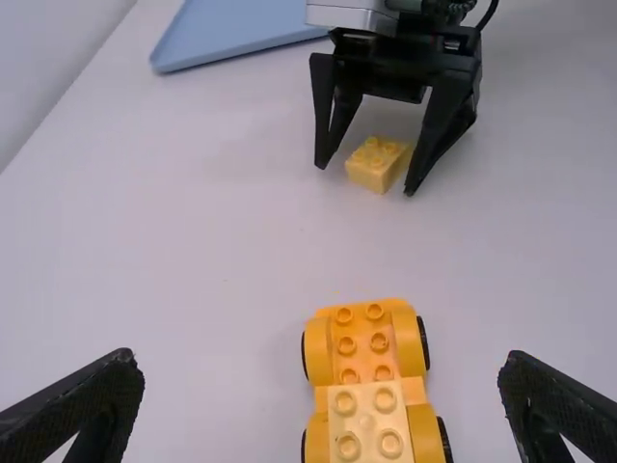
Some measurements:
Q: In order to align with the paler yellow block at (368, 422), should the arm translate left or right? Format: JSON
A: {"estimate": "right"}
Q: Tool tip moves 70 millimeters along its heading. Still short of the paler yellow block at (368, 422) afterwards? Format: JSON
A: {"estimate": false}
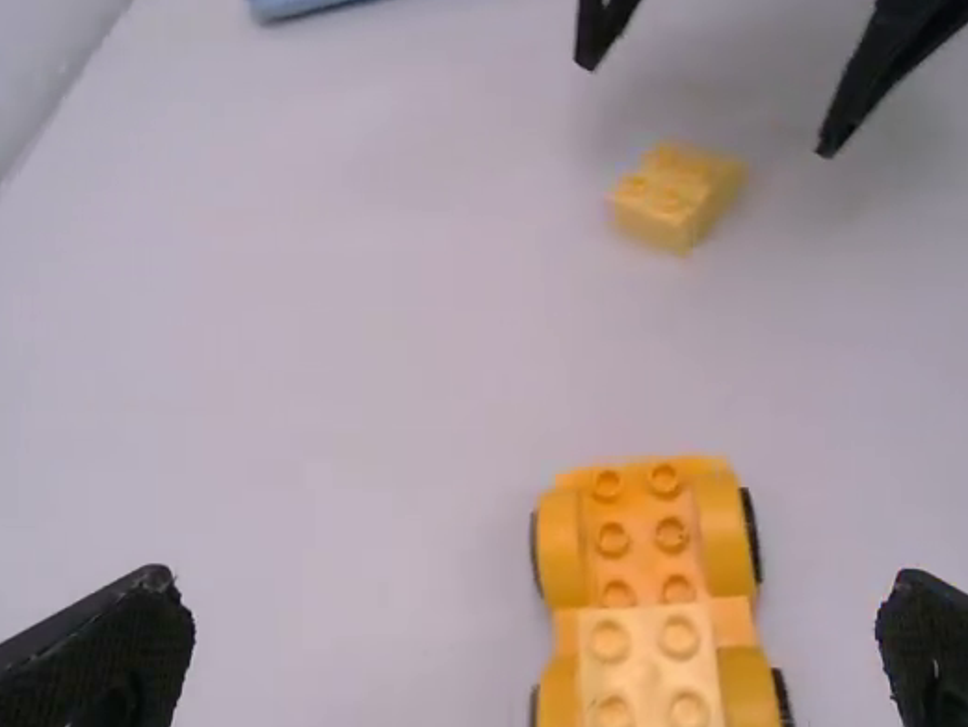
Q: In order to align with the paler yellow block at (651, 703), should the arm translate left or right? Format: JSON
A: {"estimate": "right"}
